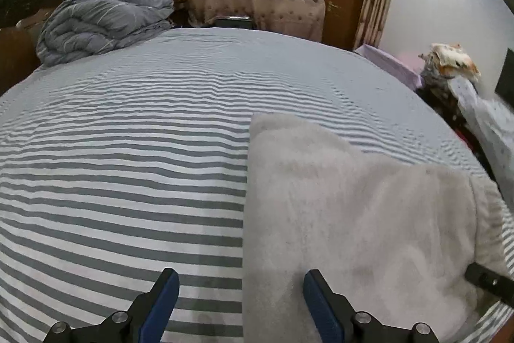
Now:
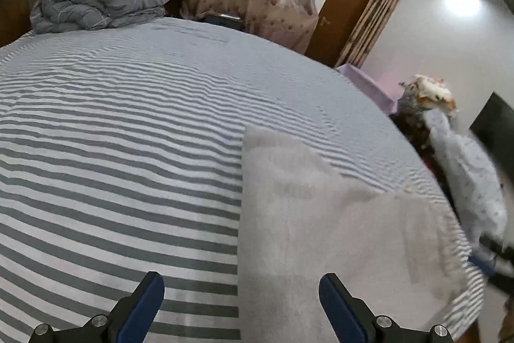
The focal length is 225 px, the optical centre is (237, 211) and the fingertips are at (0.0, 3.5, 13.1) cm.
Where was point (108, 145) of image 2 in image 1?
[119, 156]
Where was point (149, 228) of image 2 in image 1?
[158, 228]
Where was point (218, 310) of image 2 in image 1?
[226, 306]
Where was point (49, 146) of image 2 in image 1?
[65, 165]
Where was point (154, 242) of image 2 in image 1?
[163, 241]
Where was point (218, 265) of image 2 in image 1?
[226, 258]
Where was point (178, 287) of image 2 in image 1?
[188, 284]
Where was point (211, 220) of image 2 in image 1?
[219, 214]
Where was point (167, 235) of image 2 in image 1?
[175, 233]
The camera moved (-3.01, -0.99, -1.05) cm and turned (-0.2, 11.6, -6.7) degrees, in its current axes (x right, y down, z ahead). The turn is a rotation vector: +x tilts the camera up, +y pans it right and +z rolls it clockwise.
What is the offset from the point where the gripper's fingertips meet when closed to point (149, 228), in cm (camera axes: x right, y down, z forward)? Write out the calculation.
Match in image 1: (158, 228)
Lens distortion: small
Corrected for the turn = (158, 228) rotated by (0.2, -11.6, 6.7) degrees = (101, 216)
Disparity in x = 101 − 149 = -48 px
Pixels from centre = 101 − 237 = -136 px
Depth = (focal length × move right − pixels from centre × move ahead) ÷ disparity = (225 × (-3.01) − (-136) × (-1.05)) ÷ (-48) = (-677.25 − 142.8) ÷ (-48) = -820.05 ÷ (-48) = 17.1 cm
Right of the camera ≈ -7.1 cm
Down from the camera ≈ 1.4 cm
From the fingertips = (right, down, depth) − fingertips = (-7.1, 1.4, 17.1) − (0.0, 3.5, 13.1) = (-7.1, -2.1, 4.0) cm
Would closing now pinch that exact spot? no
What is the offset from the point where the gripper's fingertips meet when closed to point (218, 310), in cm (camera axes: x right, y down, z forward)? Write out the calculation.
Match in image 1: (226, 306)
Lens distortion: small
Corrected for the turn = (226, 306) rotated by (0.2, -11.6, 6.7) degrees = (168, 304)
Disparity in x = 168 − 218 = -50 px
Pixels from centre = 168 − 237 = -69 px
Depth = (focal length × move right − pixels from centre × move ahead) ÷ disparity = (225 × (-3.01) − (-69) × (-1.05)) ÷ (-50) = (-677.25 − 72.45) ÷ (-50) = -749.7 ÷ (-50) = 15.0 cm
Right of the camera ≈ -1.4 cm
Down from the camera ≈ 7.1 cm
From the fingertips = (right, down, depth) − fingertips = (-1.4, 7.1, 15.0) − (0.0, 3.5, 13.1) = (-1.4, 3.6, 1.9) cm
Would closing now pinch that exact spot? no
